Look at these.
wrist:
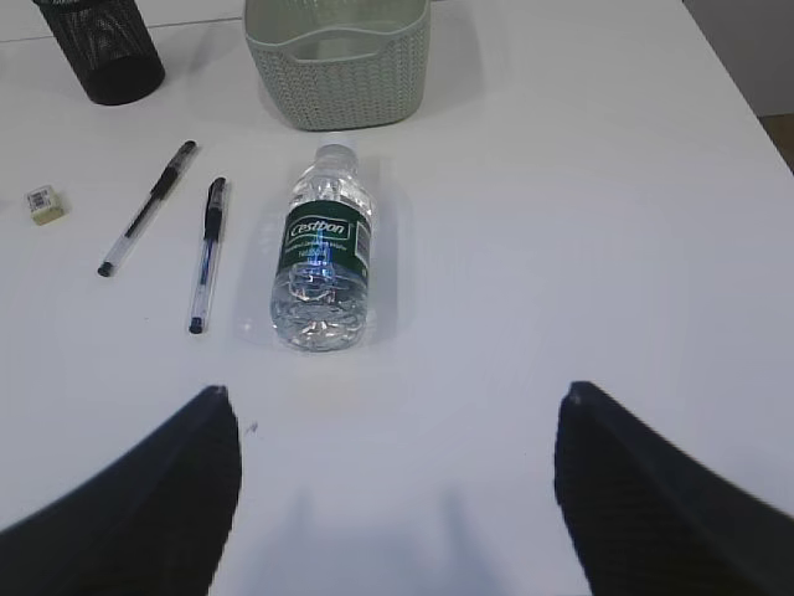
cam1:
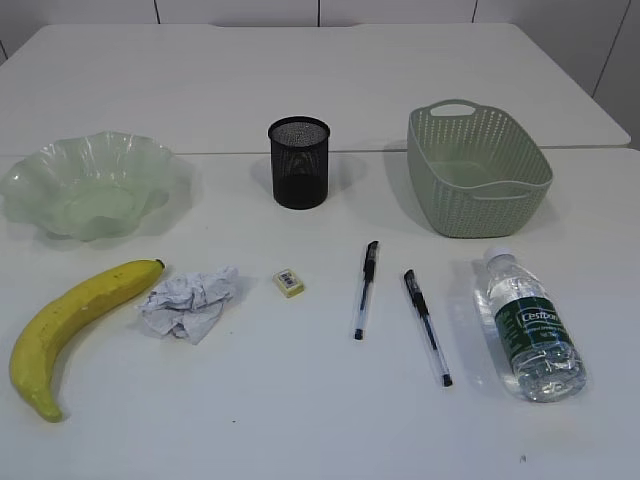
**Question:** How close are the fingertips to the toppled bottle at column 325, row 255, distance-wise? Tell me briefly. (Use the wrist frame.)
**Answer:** About 25.6 centimeters straight-line.

